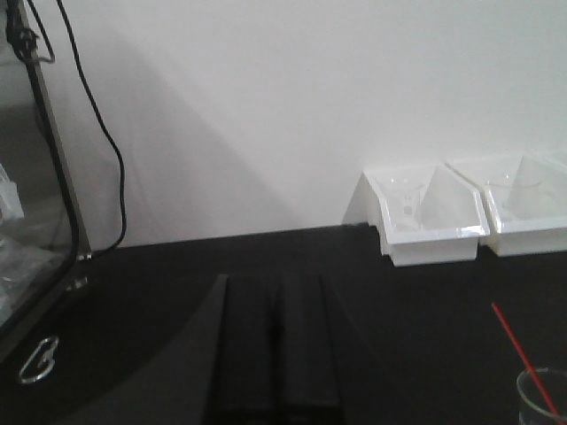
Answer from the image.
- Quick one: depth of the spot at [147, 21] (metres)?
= 0.824
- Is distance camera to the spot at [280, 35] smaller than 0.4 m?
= No
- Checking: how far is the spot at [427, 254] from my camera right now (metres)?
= 0.709
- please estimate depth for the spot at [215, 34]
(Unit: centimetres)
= 82.6
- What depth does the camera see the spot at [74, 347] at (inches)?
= 24.8
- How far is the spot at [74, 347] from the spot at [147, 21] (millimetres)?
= 579
